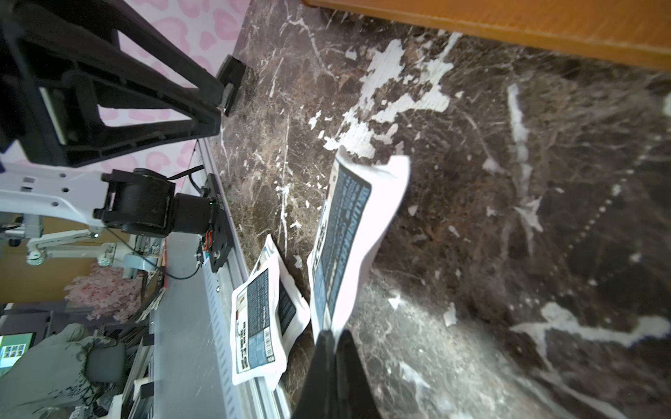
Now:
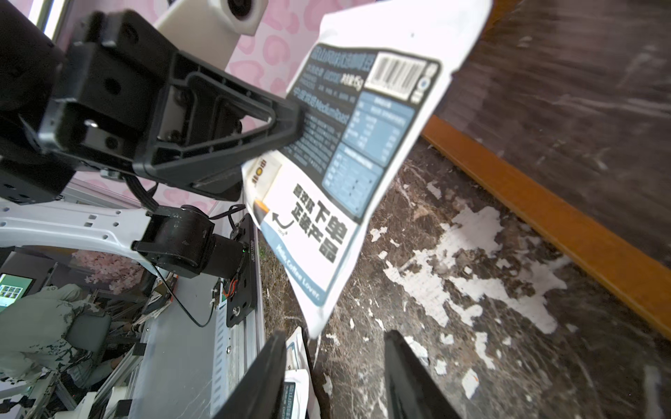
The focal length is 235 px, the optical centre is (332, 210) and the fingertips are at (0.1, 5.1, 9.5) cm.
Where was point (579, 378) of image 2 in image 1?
[467, 128]
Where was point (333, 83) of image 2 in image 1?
out of view
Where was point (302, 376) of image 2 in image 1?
[272, 260]
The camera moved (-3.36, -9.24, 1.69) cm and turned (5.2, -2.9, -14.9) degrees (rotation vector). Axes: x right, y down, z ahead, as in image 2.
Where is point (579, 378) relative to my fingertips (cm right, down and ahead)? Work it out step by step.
Match in image 1: (467, 128)
Lens distortion: small, but non-square pixels can throw off triangulation
Estimated depth ≈ 12.3 cm
Right of the camera ≈ 12.9 cm
Down from the camera ≈ 8.3 cm
Offset = (right, down, depth) - fingertips = (12.9, 8.3, 12.3) - (0.1, 5.1, 9.5) = (12.8, 3.2, 2.8) cm
Would the fingertips close on that exact spot? no
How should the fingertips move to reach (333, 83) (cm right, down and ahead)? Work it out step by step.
Match in image 1: out of view, so can't triangulate
Estimated depth ≈ 10.2 cm
Right of the camera ≈ 0.0 cm
Down from the camera ≈ -5.1 cm
Offset = (right, down, depth) - fingertips = (0.0, -5.1, 10.2) - (0.1, 5.1, 9.5) = (-0.1, -10.2, 0.7) cm
Would the fingertips close on that exact spot? no
